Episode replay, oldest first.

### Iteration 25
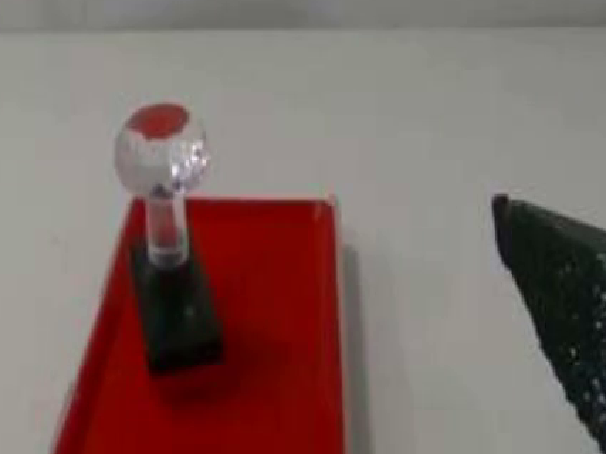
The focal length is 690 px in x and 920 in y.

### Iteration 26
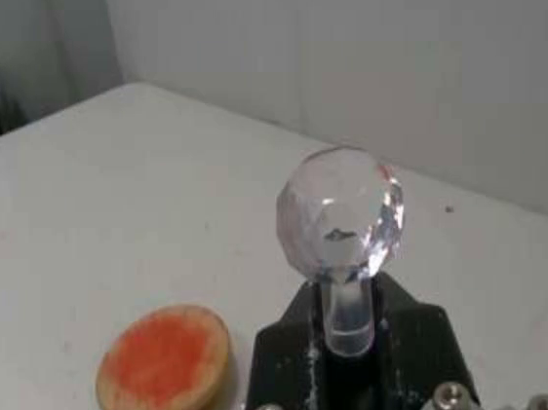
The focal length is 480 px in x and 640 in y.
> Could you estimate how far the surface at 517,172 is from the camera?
313 millimeters
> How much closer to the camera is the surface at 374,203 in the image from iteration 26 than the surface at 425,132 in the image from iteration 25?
270 millimeters
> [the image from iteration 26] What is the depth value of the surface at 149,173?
439 millimeters
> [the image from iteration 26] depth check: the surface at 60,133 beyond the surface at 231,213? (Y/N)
Y
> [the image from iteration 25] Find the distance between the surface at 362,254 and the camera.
305 millimeters
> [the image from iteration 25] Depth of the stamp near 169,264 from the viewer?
247 millimeters
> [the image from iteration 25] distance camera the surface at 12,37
451 millimeters
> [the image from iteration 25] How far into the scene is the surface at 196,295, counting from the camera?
239 millimeters
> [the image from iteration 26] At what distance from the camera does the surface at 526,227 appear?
310 millimeters
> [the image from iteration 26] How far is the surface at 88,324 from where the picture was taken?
295 millimeters
